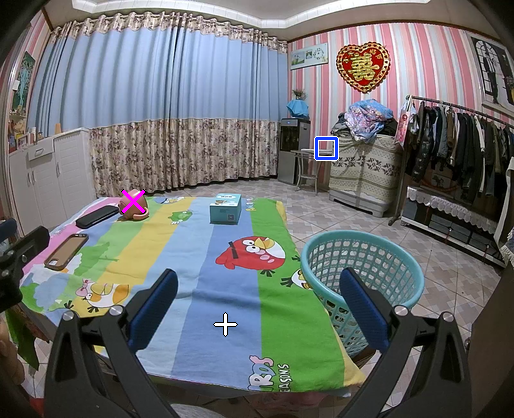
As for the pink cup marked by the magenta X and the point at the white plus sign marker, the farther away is the pink cup marked by the magenta X.
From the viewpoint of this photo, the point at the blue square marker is 2.731 meters away.
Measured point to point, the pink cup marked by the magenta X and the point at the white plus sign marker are 0.442 meters apart.
